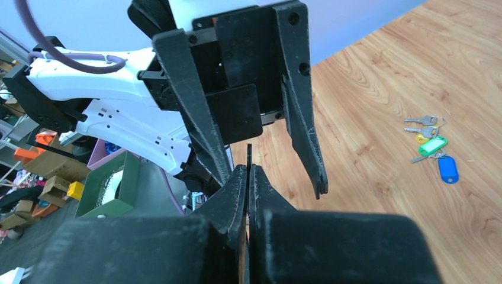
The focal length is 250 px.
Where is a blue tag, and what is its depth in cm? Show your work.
Pixel: (449, 171)
Opposite edges: (444, 156), (451, 183)
Apparent size = √((451 - 444)² + (183 - 156)²) = 28 px
Actual size ≈ 4.5 cm
Distance from the camera = focal length × actual size / apparent size = 250 × 4.5 / 28 = 40.2 cm
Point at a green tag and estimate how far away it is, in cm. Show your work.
Pixel: (436, 143)
Opposite edges: (420, 153), (445, 138)
Apparent size = √((445 - 420)² + (153 - 138)²) = 29 px
Actual size ≈ 4.8 cm
Distance from the camera = focal length × actual size / apparent size = 250 × 4.8 / 29 = 41.4 cm
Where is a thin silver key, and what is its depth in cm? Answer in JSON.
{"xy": [427, 120], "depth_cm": 46.7}
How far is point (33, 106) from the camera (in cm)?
36.6
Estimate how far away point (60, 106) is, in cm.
38.3
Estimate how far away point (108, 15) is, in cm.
57.8
